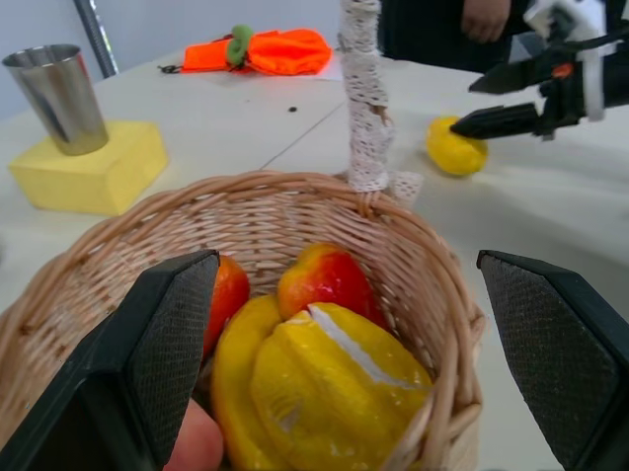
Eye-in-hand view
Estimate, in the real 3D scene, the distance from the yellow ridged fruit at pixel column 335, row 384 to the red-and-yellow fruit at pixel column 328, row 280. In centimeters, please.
6.5 cm.
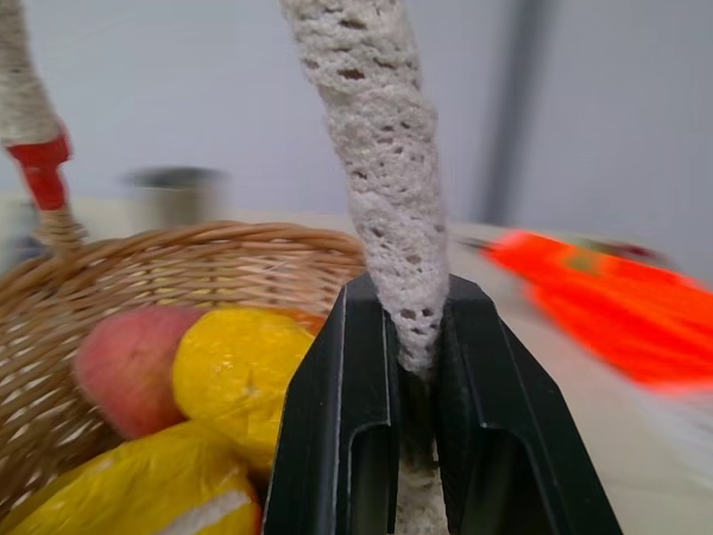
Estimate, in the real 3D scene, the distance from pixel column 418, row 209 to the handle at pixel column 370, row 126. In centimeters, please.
1.3 cm.
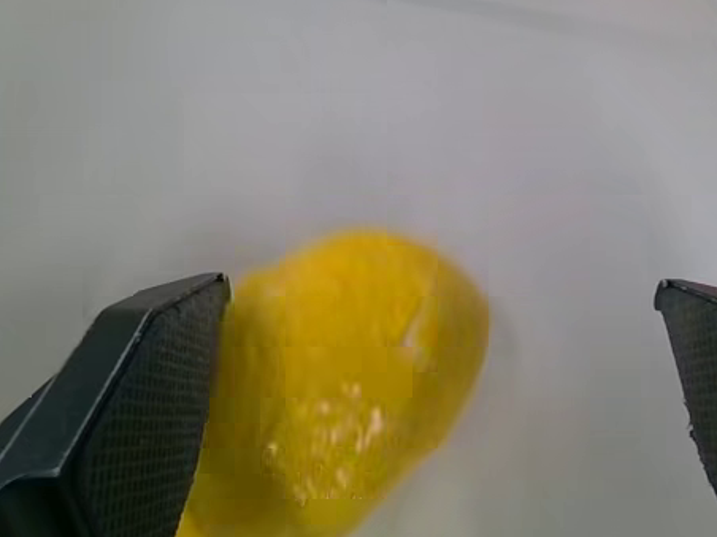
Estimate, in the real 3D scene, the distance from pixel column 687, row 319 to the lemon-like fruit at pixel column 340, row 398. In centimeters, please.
5.4 cm.
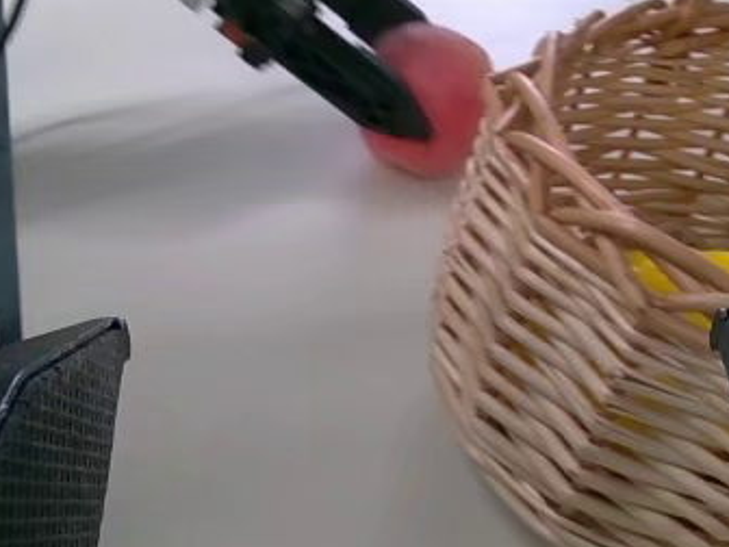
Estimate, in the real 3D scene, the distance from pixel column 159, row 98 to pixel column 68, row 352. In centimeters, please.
35.7 cm.
